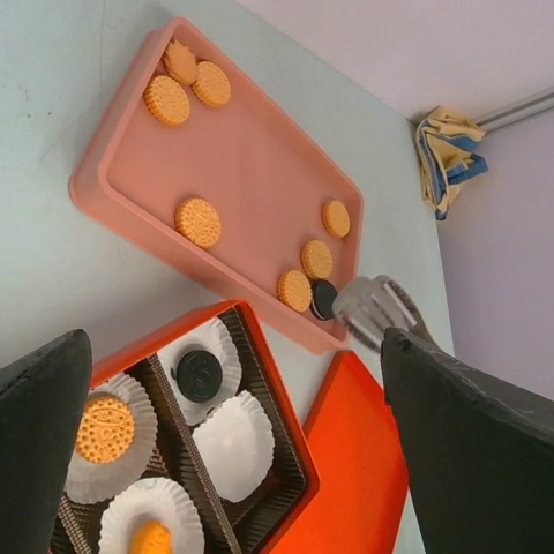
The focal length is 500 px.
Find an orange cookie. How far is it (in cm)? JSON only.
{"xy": [199, 222], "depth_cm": 46.0}
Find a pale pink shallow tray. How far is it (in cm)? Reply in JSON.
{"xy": [239, 158], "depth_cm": 53.6}
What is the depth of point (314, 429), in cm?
55.6
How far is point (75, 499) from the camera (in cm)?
34.6
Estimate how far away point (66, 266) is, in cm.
39.0
